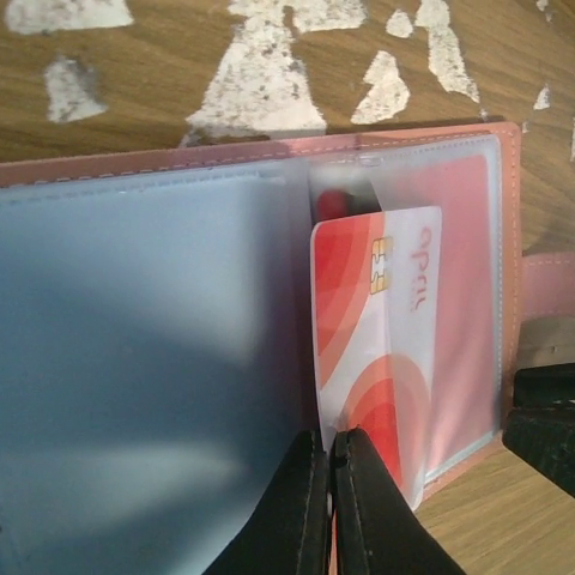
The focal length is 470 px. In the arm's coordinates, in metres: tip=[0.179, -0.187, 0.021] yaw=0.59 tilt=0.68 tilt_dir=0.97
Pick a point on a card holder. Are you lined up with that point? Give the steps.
Card holder: at (462, 288)
Spot straight below the gripper: (302, 439)
Offset right in the image ≈ 0.053 m
Offset up in the image ≈ 0.027 m
Image right, in the arm's axes = (cos(yaw), sin(yaw)) = (cos(0.59), sin(0.59)) = (0.831, 0.556)
Image up, in the arm's axes = (-sin(yaw), cos(yaw)) = (-0.556, 0.831)
Move = offset right · image right + offset up · image up = 0.053 · (0.831, 0.556) + 0.027 · (-0.556, 0.831) = (0.029, 0.052) m
Target = tip + move = (0.179, -0.187) + (0.029, 0.052) = (0.208, -0.135) m
Length of the move = √(0.029² + 0.052²) = 0.060 m
Lined up (within 0.02 m)? 0.060 ≥ 0.02, so no
